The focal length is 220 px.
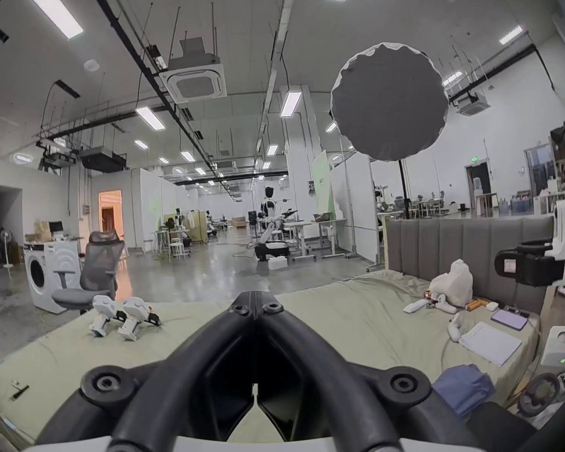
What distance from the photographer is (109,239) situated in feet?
5.814

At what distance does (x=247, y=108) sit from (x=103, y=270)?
6.986m

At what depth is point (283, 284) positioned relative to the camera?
294.7 cm

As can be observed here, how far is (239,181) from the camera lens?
7.622 metres

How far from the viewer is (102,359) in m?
0.504

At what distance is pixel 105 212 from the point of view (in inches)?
223.10

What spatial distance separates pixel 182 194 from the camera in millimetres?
7190

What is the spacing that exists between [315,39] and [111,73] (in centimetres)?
537.4

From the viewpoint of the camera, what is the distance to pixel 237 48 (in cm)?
403.8

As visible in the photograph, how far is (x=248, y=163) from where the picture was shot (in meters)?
7.943

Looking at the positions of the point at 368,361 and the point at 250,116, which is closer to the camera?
the point at 368,361

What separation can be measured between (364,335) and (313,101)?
24.664ft

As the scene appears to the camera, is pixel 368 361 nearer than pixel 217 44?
Yes

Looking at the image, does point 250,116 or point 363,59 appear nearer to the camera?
point 363,59

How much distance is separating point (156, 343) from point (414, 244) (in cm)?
143.3

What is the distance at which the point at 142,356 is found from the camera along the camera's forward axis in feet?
1.942

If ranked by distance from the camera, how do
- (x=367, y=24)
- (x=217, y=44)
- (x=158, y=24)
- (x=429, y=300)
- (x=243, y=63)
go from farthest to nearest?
1. (x=243, y=63)
2. (x=217, y=44)
3. (x=367, y=24)
4. (x=158, y=24)
5. (x=429, y=300)

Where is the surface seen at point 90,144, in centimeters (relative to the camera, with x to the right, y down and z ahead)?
(-638.5, -257.4, 488.8)

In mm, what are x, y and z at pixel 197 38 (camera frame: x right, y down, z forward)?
(-1851, -4303, 3407)

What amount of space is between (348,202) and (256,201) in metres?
4.124

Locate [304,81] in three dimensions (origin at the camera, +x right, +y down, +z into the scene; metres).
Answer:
(0.795, -4.355, 5.604)

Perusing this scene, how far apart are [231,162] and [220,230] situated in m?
2.618

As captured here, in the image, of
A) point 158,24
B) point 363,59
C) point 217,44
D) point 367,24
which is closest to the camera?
point 363,59
